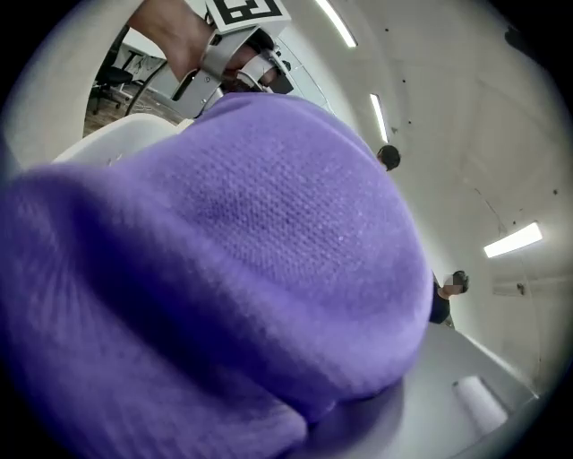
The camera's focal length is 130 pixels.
Checking: how far is point column 351, row 119 from my camera right now?
Approx. 2.77 m.
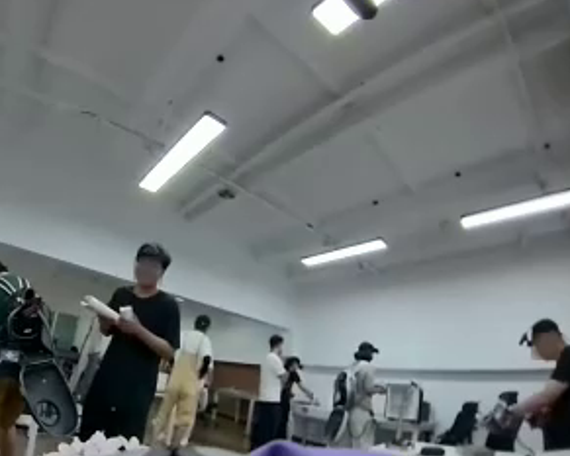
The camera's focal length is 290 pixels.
Checking: how far is point column 367, row 192 from my camera right now?
Approx. 3.92 m.
